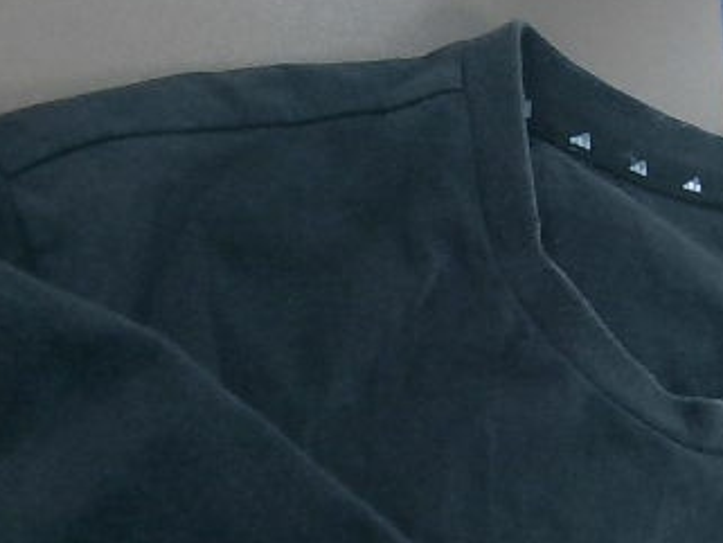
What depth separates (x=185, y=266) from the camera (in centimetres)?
24.8

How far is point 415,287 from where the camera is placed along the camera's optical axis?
0.868ft

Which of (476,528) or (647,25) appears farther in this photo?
(647,25)

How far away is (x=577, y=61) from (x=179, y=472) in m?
0.177

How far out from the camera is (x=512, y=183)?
272 mm

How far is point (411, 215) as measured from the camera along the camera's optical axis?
26.7 cm

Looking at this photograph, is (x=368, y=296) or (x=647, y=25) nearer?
(x=368, y=296)

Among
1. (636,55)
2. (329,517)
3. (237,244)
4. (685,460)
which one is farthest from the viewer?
(636,55)

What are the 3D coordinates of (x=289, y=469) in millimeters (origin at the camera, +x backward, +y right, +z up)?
(-213, -15, -40)

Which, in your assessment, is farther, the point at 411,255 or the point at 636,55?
the point at 636,55

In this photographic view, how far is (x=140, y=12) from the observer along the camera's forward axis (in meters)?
0.267

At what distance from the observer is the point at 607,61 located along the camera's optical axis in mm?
319

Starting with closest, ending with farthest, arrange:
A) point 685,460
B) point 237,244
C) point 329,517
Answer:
point 329,517
point 237,244
point 685,460

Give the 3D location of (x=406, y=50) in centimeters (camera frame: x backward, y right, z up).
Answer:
(-29.3, 1.3, 6.0)

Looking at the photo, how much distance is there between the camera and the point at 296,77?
269 mm

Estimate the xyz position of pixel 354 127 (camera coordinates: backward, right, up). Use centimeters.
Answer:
(-26.9, -0.1, 3.6)

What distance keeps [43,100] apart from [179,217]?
40 millimetres

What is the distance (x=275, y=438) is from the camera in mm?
215

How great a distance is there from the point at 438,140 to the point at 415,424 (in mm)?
73

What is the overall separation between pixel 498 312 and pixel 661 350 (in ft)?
0.177

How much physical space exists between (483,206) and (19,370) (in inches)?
4.73

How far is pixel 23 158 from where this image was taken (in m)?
0.237

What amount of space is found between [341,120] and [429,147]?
2.3cm
